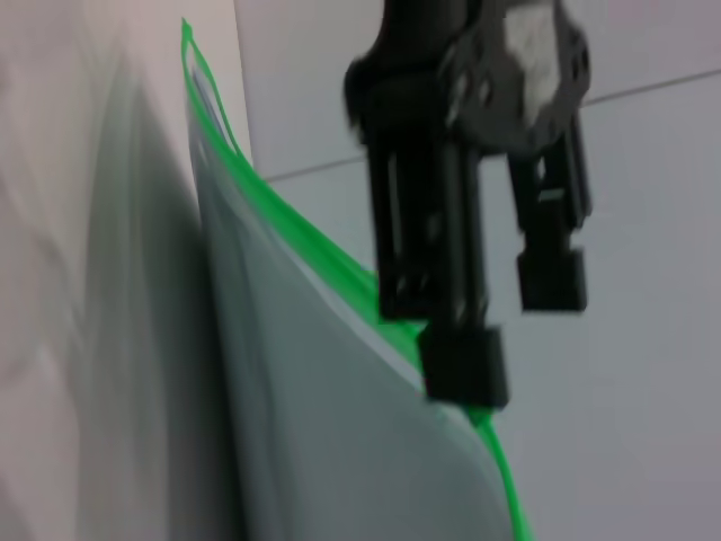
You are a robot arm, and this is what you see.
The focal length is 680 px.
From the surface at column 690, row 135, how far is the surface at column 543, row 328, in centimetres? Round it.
19 cm

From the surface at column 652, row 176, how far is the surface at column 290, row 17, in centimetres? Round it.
35 cm

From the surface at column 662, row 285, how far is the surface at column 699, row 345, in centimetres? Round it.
5 cm

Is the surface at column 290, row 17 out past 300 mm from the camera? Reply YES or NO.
YES

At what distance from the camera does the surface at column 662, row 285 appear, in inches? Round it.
18 in

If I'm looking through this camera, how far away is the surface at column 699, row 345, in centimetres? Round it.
43 cm

